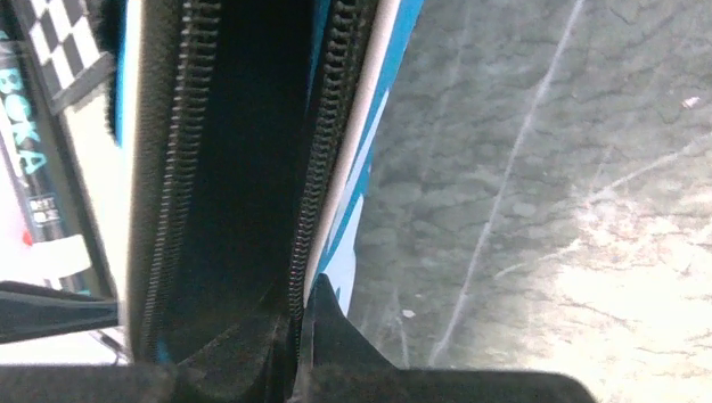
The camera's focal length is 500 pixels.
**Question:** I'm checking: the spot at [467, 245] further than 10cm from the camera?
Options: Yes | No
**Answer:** Yes

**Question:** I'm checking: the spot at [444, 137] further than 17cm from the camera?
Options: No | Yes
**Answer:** Yes

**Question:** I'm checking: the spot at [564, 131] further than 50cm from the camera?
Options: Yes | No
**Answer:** No

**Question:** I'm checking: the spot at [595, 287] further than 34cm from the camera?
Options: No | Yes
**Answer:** No

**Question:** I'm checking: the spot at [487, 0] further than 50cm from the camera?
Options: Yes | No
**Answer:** No

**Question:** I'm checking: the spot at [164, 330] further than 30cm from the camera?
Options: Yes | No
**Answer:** No

